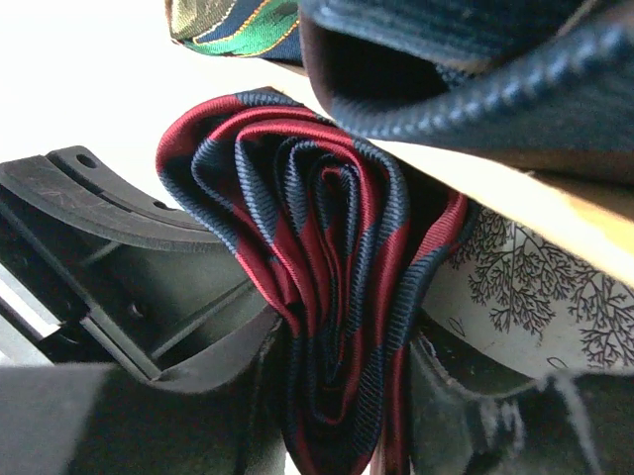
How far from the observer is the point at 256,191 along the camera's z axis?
0.330 feet

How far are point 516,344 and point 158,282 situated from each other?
0.394 feet

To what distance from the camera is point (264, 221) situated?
10.2cm

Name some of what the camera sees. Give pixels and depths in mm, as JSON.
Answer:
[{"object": "roll", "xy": [320, 228], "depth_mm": 104}]

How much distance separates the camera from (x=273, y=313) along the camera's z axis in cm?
11.2

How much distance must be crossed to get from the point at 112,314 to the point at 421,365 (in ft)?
0.363

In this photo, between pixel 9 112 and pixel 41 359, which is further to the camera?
pixel 9 112

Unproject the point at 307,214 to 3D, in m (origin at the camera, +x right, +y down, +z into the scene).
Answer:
(-0.002, -0.005, 0.102)

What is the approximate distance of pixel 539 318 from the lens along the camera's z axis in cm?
10.2

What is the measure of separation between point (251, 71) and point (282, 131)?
0.123ft

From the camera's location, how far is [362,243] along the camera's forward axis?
0.097m

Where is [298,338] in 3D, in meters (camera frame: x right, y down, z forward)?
(-0.004, 0.026, 0.108)

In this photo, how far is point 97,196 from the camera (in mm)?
160

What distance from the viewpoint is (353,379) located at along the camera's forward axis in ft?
0.335

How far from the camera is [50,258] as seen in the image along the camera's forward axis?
14.1 cm

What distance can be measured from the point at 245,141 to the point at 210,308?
79mm

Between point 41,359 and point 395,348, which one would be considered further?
point 41,359
